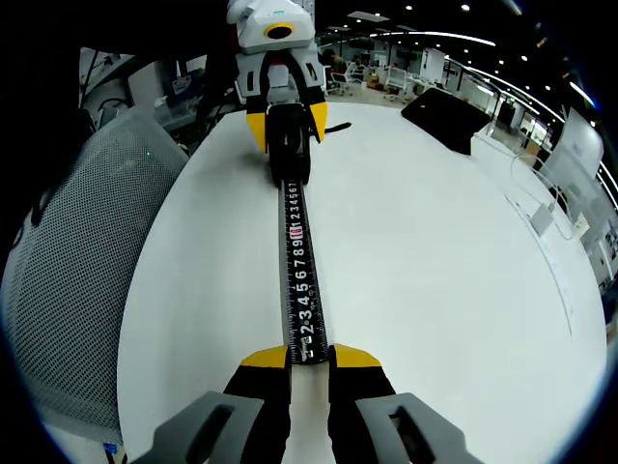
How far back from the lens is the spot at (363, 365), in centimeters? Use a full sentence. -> Seen from the camera, the spot at (363, 365) lies at a depth of 7.8 cm.
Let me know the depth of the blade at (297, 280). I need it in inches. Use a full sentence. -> The blade at (297, 280) appears at a camera distance of 5.7 in.
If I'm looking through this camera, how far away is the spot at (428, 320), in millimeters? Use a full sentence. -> The distance between the lens and the spot at (428, 320) is 132 mm.
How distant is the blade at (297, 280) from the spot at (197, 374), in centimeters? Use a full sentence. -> The spot at (197, 374) and the blade at (297, 280) are 10.6 cm apart.
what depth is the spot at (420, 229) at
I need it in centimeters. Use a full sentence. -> Relative to the camera, the spot at (420, 229) sits at a depth of 18.5 cm.
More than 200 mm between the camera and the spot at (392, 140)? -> Yes.
